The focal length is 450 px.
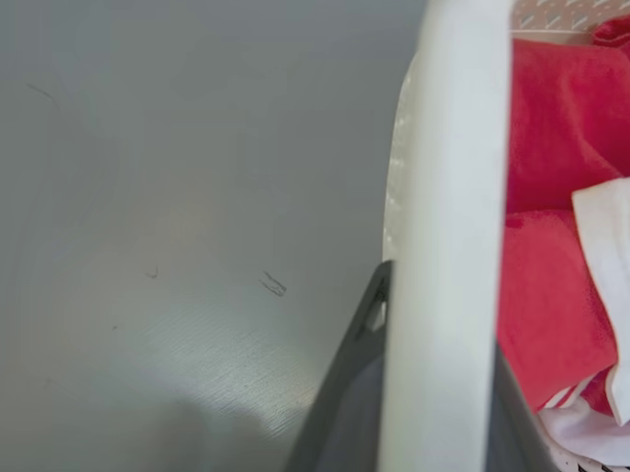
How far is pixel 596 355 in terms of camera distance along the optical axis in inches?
5.16

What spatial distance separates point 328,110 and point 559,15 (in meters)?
0.188

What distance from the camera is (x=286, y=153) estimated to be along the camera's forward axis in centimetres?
34.6

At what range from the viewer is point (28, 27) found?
29.6 centimetres

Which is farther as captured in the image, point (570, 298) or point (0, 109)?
point (0, 109)

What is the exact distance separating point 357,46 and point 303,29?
0.128 ft

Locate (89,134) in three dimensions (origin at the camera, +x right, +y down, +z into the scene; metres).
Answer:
(-0.140, -0.064, 0.311)

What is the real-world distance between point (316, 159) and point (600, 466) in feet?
0.855

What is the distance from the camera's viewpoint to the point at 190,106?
1.072 feet

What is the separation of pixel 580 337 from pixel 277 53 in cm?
27.2

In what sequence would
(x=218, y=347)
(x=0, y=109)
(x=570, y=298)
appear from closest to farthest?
(x=570, y=298), (x=0, y=109), (x=218, y=347)

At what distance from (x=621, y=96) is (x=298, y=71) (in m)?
0.237

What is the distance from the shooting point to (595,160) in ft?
0.402

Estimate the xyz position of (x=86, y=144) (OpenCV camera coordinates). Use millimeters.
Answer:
(-142, -58, 312)

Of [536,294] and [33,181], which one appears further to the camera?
[33,181]

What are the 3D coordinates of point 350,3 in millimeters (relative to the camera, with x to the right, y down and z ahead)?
(23, -153, 296)

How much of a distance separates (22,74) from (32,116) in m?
0.025

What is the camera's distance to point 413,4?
298 millimetres

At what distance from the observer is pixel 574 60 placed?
0.125 meters

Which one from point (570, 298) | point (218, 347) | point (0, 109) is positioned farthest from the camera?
point (218, 347)

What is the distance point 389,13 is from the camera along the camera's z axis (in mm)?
296

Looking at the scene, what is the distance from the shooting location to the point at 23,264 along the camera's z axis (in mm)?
319
